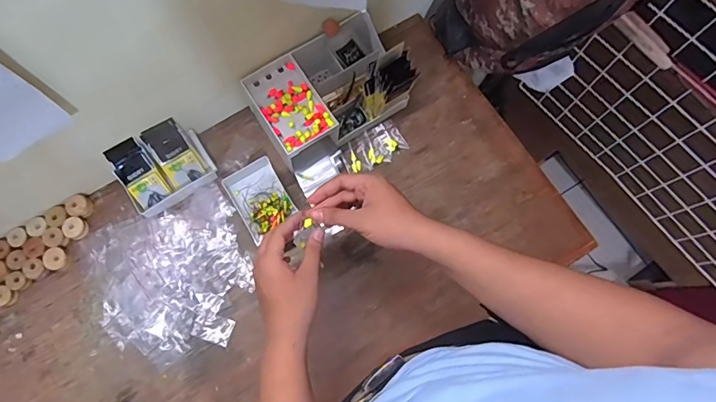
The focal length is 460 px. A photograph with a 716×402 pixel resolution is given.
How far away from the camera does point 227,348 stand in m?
0.685

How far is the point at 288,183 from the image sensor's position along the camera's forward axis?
743 millimetres

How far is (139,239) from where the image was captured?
697mm

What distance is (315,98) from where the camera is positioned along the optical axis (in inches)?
27.46

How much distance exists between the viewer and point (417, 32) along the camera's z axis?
846mm

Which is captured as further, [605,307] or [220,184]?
[220,184]

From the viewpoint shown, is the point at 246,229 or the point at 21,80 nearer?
the point at 21,80

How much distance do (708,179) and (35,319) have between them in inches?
45.61

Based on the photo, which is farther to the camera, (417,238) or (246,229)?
(246,229)

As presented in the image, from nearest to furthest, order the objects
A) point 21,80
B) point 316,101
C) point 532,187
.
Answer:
point 21,80 < point 316,101 < point 532,187

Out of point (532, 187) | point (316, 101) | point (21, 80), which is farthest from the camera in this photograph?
point (532, 187)

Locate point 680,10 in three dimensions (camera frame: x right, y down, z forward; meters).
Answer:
(0.463, -0.277, 0.725)

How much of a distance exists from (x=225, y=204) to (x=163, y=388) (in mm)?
288

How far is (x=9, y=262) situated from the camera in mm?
669

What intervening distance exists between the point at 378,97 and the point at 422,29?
0.195 meters

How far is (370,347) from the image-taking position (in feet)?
2.315

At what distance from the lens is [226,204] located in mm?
723

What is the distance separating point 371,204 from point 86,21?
376 millimetres

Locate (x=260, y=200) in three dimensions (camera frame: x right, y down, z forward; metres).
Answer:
(-0.161, -0.001, 0.746)

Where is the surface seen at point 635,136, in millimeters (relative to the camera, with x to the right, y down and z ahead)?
(535, -125, 967)

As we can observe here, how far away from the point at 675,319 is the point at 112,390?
0.697m

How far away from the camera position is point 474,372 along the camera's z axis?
0.387 metres

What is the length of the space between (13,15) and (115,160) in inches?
11.33
